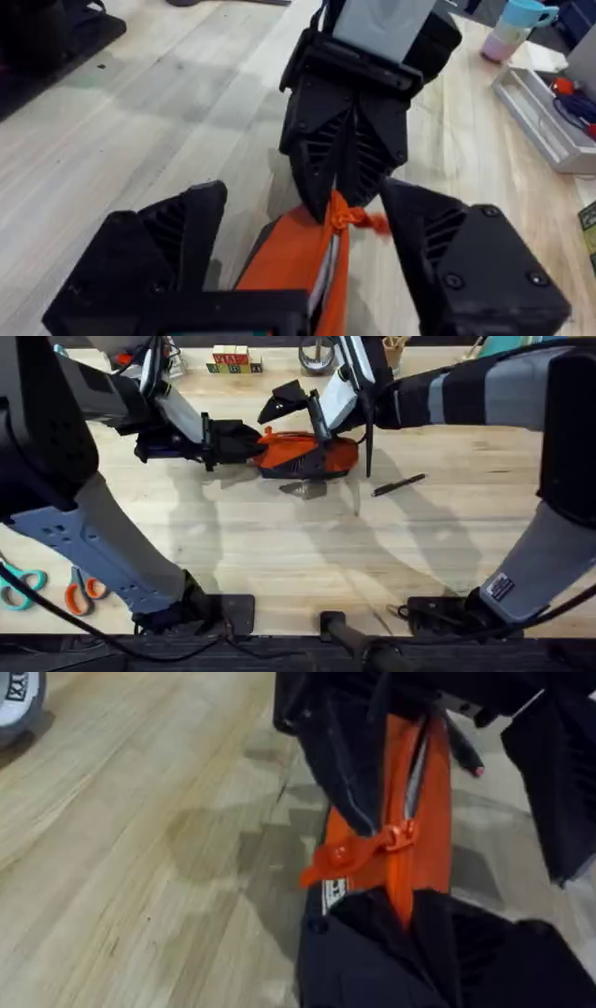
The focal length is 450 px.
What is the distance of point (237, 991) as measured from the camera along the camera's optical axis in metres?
0.238

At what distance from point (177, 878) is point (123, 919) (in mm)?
43

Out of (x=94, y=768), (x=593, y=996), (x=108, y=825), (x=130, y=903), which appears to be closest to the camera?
(x=593, y=996)

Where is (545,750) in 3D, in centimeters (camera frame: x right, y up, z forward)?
(12.0, 4.3, 22.1)

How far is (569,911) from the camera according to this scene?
32.0cm

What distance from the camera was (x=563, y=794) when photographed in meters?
0.211

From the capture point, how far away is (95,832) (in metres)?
0.300

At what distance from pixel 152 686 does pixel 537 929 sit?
0.407 m

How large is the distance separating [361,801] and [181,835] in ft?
0.592

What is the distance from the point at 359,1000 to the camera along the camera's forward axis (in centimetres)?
12.5

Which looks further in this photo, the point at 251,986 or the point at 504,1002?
the point at 251,986

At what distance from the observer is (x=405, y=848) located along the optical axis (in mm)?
194

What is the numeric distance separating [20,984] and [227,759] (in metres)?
0.226

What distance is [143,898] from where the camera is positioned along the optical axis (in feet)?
0.886

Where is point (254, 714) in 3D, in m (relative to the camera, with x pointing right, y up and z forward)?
(-0.042, 0.119, 0.435)

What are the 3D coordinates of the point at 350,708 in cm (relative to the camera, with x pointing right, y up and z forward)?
(2.0, 5.0, 17.4)

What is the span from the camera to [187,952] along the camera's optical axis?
25.0 cm

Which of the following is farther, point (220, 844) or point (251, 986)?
point (220, 844)

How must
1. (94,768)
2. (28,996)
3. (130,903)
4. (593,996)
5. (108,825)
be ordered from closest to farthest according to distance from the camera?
(593,996), (28,996), (130,903), (108,825), (94,768)

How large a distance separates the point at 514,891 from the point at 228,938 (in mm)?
210

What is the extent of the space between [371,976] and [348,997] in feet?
0.036

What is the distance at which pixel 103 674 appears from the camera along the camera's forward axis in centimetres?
44.2

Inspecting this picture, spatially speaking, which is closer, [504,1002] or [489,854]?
[504,1002]
